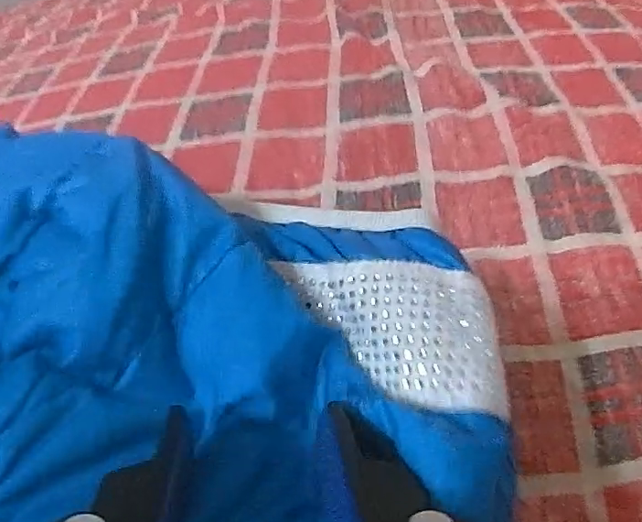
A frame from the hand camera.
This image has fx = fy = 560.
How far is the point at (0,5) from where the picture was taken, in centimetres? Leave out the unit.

98.2

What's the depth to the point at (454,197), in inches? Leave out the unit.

9.6

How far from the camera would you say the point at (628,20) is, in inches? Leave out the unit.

13.9

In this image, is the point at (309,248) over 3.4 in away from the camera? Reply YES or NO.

YES.

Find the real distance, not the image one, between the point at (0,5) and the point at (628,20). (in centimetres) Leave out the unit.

117.3

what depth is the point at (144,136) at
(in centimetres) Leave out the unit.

31.6

